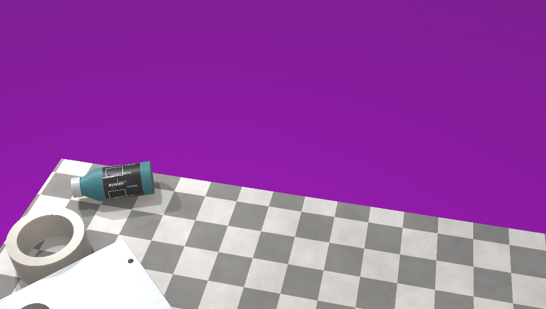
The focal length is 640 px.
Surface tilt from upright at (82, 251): 0 deg
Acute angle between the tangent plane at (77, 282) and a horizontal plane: 0 deg
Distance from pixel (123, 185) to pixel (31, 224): 5.5in
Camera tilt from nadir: 47 deg
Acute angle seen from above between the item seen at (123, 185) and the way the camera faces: 80 deg
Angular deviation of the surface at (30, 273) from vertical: 0 deg
